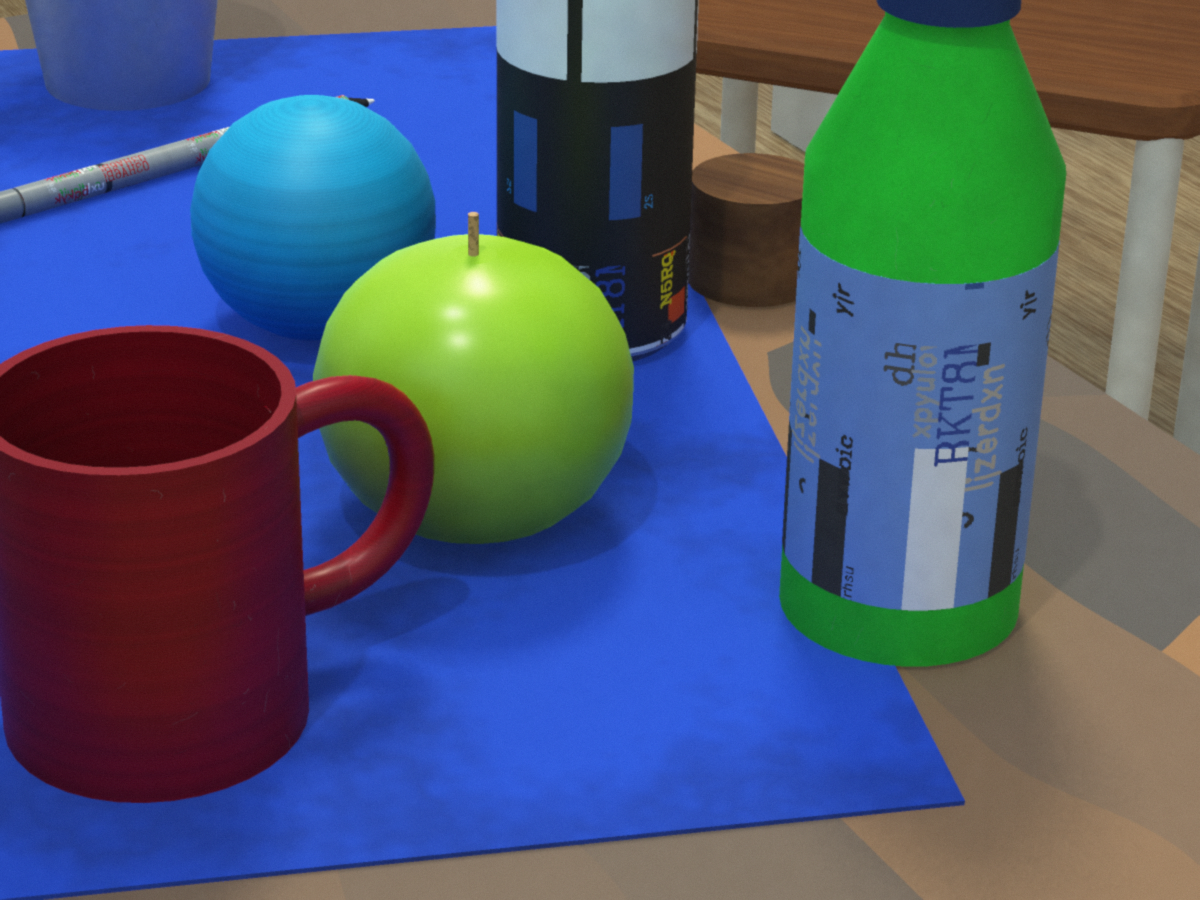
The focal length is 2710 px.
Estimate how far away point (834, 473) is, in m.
0.595
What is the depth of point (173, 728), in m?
0.553
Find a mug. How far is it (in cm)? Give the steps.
Location: (172, 555)
Edges: (217, 332), (217, 790)
Size in pixels = 790 - 332 = 458 px
Real size ≈ 9.6 cm
Distance from the camera = focal length × real size / size in pixels = 2710 × 9.6 / 458 = 56.8 cm
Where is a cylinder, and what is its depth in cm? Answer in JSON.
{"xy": [746, 229], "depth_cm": 76.1}
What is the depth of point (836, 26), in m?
1.672
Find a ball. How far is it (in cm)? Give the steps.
Location: (305, 209)
Edges: (214, 287), (394, 127)
Size in pixels = √((394 - 214)² + (287 - 127)²) = 241 px
Real size ≈ 6.5 cm
Distance from the camera = focal length × real size / size in pixels = 2710 × 6.5 / 241 = 73.1 cm
